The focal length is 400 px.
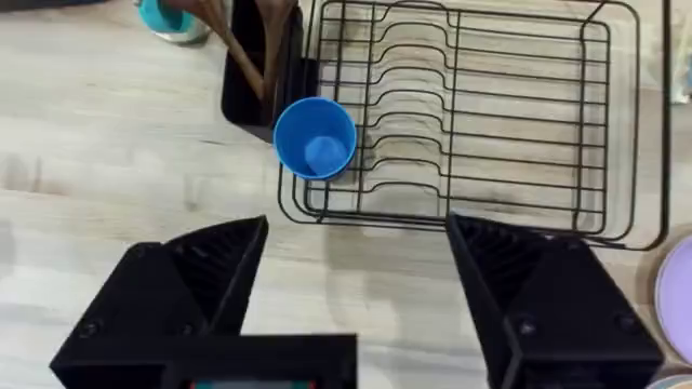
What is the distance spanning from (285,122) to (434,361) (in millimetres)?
335

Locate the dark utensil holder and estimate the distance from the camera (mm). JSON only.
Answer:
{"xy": [258, 62], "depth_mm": 405}

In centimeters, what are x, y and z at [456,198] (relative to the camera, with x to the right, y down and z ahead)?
(13.4, 1.2, 50.0)

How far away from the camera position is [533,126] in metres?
0.508

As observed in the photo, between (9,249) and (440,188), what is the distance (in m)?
0.546

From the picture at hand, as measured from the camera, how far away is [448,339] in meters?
0.485

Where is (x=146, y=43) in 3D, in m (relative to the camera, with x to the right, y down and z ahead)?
(-0.268, -0.191, 0.518)

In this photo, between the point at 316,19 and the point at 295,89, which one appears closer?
the point at 295,89

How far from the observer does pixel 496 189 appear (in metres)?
0.501

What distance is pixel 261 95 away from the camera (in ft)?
1.388

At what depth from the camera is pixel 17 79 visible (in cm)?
51.4

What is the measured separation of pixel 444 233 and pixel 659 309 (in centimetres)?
26.7

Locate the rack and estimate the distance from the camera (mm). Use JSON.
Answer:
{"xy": [519, 120], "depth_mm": 509}

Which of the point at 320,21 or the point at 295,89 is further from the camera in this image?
the point at 320,21

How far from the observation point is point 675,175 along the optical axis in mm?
502

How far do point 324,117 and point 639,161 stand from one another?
0.408m

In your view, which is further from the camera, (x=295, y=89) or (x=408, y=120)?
(x=408, y=120)

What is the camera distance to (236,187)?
0.502 meters

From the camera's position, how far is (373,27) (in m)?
0.519

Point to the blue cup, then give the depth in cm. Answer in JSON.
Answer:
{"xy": [315, 137], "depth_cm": 46.9}
